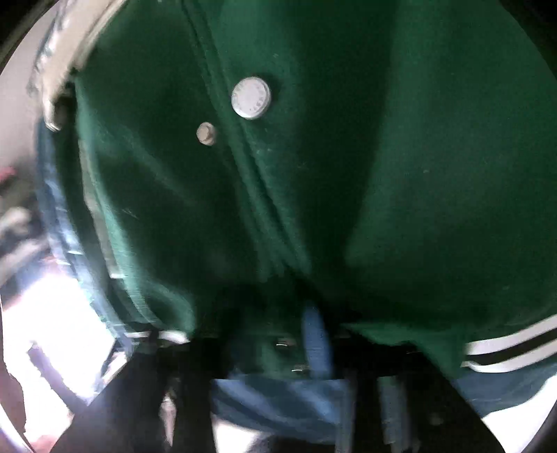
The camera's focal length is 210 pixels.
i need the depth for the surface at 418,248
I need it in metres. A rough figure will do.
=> 0.09 metres.
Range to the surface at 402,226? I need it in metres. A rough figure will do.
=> 0.09 metres.
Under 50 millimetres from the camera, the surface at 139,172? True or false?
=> False.
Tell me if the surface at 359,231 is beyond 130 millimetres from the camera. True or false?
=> False.
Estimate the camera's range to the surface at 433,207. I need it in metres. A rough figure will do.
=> 0.08 metres.
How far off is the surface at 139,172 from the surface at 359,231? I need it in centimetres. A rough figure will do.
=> 13 centimetres.
